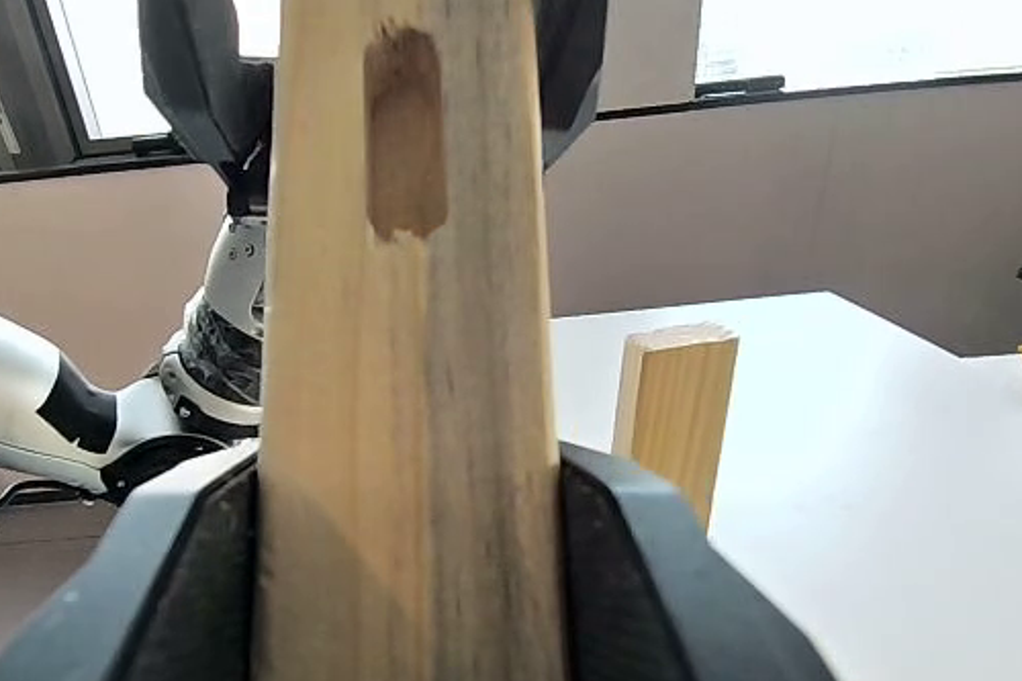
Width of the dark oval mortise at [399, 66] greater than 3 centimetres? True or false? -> False
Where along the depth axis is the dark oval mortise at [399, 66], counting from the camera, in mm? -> 94 millimetres
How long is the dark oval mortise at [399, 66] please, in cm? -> 3.2 centimetres
